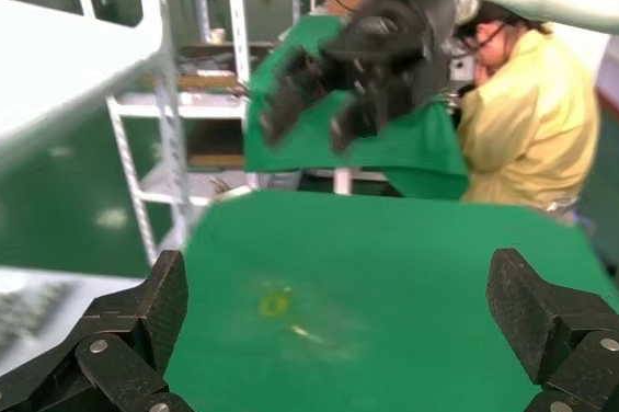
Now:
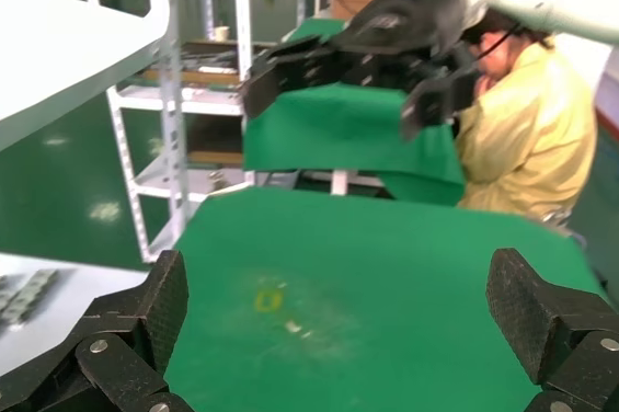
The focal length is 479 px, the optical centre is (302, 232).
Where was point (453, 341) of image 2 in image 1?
[459, 336]
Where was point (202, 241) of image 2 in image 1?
[207, 247]
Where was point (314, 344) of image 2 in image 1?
[320, 347]
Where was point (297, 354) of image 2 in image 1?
[304, 357]
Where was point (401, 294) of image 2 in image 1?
[406, 291]
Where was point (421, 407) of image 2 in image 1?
[430, 404]
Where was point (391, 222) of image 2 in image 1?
[394, 220]
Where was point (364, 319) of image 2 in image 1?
[370, 318]
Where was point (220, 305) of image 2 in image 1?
[226, 311]
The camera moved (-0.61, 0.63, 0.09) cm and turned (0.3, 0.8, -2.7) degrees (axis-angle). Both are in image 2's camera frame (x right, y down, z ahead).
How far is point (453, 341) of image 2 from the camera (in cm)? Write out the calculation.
In image 1: (459, 336)
Lens distortion: small
Corrected for the turn = (459, 336) rotated by (-0.3, -0.8, 2.7) degrees = (447, 345)
Shift in x = 447 - 453 = -6 px, too small to triangulate
Depth by eye ≈ 54.9 cm
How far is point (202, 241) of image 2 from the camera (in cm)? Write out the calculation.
In image 1: (207, 247)
Lens distortion: small
Corrected for the turn = (207, 247) rotated by (-0.3, -0.8, 2.7) degrees = (199, 245)
Shift in y = 245 - 241 = 4 px, too small to triangulate
Depth by eye ≈ 68.0 cm
